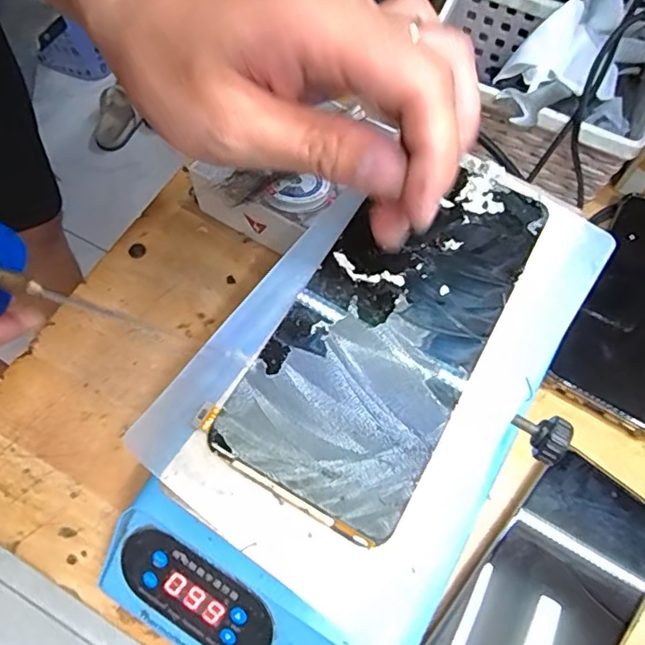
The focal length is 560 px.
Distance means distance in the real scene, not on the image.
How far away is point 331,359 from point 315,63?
10.0 cm

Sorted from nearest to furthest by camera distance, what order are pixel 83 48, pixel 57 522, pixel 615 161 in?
pixel 57 522, pixel 615 161, pixel 83 48

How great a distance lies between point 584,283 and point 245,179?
0.200 meters

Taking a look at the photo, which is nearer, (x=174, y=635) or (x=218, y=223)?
(x=174, y=635)

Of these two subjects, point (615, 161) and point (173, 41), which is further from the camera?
point (615, 161)

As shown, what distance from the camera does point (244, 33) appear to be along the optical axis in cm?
17.5

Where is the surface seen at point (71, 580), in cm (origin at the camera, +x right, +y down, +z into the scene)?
(-13.3, 13.7, 29.6)

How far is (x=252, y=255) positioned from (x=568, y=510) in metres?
0.248

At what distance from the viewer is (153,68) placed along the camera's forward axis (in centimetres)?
19.4

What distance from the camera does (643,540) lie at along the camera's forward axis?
0.297 meters

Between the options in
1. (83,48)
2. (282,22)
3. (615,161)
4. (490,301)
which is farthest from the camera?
(83,48)

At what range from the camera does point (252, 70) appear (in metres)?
0.184

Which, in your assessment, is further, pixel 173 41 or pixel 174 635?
pixel 174 635

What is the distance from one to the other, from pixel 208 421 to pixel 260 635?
103 millimetres

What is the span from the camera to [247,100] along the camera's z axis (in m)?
0.188

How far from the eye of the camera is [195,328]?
1.182 ft

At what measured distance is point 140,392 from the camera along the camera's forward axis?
34.1cm

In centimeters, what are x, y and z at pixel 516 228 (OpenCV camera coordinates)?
(8.2, -4.0, 23.5)

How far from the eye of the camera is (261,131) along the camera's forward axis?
18.9 cm

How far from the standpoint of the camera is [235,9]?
175 millimetres

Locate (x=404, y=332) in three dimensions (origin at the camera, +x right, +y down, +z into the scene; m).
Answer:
(0.031, 0.004, 0.213)

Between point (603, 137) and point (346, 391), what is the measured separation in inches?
9.77
